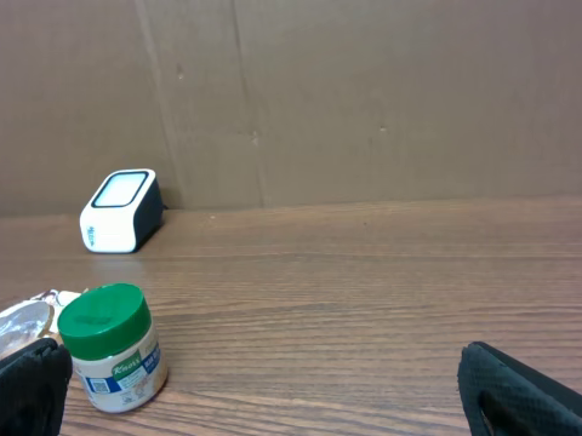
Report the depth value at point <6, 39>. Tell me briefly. Approximately 24.4 inches.
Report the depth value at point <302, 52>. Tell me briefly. Approximately 21.8 inches.
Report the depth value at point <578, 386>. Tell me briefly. Approximately 11.6 inches.
